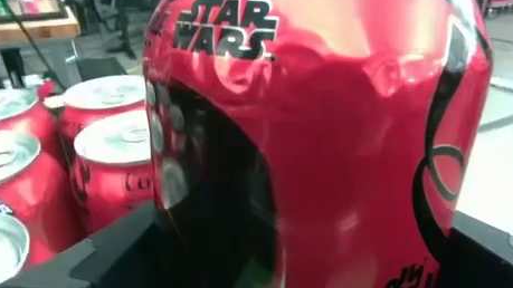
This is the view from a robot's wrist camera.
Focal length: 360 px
fingertips → the red cola can @ (319, 54) = 6 centimeters
